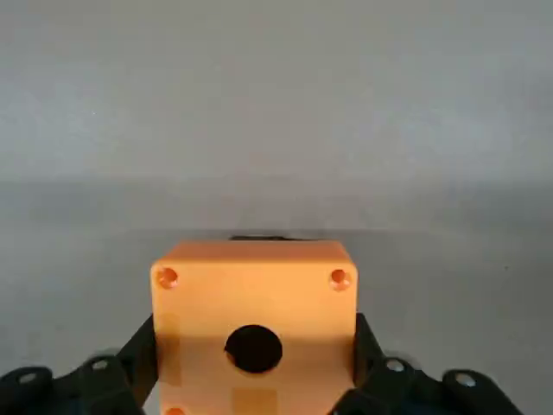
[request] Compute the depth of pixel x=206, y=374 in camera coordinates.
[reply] 5.0in
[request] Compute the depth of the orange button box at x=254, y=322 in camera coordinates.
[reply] 4.9in
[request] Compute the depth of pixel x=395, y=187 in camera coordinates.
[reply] 8.8in
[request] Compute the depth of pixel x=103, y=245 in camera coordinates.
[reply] 9.0in
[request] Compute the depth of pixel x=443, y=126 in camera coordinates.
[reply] 8.6in
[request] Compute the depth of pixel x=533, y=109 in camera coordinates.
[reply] 8.6in
